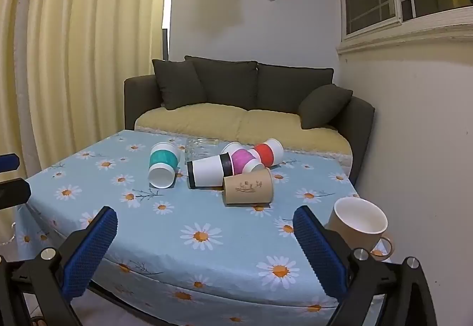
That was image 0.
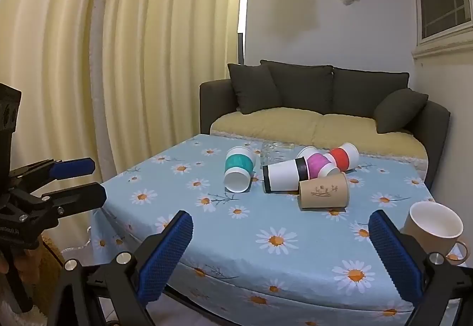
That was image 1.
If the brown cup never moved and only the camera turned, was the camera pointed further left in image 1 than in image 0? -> Yes
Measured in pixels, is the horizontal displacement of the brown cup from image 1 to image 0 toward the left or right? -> Left
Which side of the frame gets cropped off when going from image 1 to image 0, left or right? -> Left
